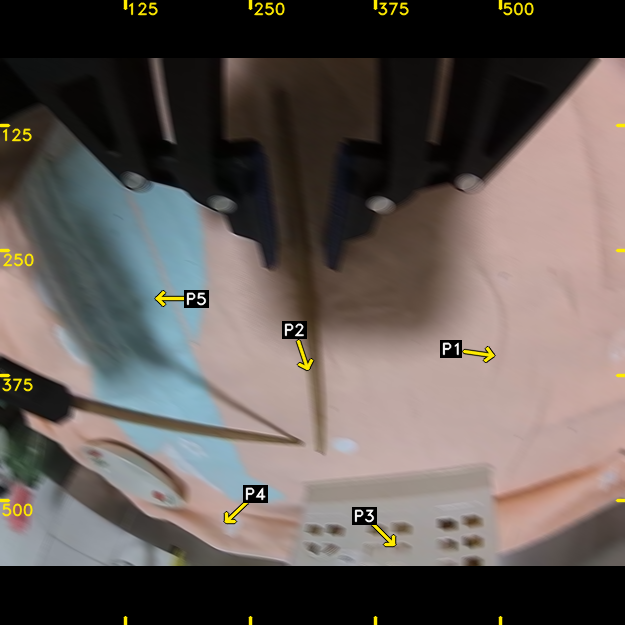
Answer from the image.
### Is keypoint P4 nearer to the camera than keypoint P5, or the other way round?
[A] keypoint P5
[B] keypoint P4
[A] keypoint P5

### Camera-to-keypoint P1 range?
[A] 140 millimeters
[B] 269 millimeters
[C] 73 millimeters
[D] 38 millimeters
[A] 140 millimeters

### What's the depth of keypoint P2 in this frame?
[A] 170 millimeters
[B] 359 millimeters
[A] 170 millimeters

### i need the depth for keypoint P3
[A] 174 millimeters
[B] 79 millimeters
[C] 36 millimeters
[A] 174 millimeters

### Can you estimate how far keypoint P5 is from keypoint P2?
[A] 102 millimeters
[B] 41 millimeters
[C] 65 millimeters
[A] 102 millimeters

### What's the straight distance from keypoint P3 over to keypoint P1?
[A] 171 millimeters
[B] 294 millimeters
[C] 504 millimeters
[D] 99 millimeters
[A] 171 millimeters

